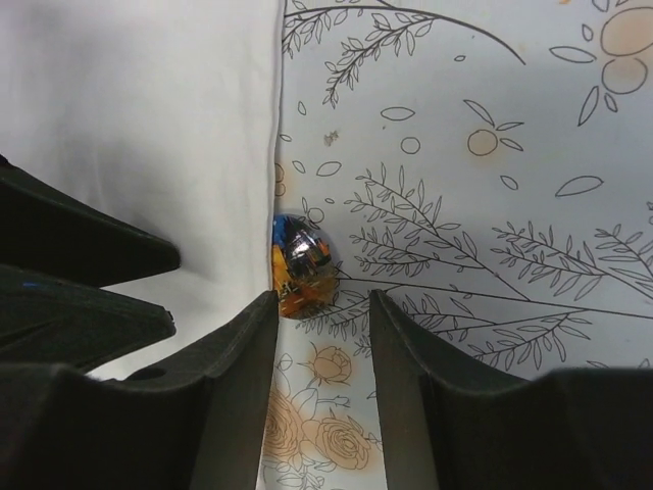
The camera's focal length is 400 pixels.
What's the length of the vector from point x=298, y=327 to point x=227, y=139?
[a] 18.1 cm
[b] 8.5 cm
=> [b] 8.5 cm
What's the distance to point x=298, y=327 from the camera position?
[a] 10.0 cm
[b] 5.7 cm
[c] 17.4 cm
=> [c] 17.4 cm
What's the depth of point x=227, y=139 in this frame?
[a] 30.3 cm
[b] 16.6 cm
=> [b] 16.6 cm
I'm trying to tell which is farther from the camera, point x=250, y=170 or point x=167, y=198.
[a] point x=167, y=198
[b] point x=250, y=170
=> [a] point x=167, y=198
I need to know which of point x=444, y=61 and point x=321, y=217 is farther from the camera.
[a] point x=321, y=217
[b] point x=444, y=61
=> [a] point x=321, y=217
